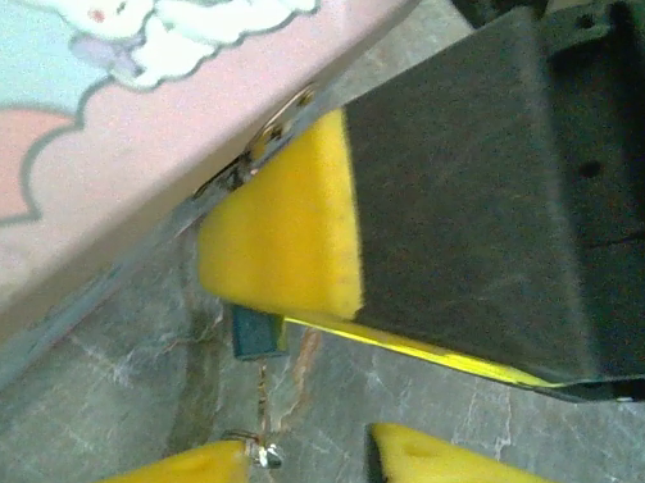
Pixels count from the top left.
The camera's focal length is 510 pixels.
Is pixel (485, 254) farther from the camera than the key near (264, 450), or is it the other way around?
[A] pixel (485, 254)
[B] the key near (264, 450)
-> [B] the key near (264, 450)
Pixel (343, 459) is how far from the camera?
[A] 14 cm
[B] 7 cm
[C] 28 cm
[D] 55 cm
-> [A] 14 cm
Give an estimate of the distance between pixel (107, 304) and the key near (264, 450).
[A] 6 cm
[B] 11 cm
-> [A] 6 cm
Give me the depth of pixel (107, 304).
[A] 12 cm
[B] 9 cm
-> [A] 12 cm
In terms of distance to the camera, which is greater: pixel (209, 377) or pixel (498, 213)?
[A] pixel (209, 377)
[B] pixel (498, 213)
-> [A] pixel (209, 377)
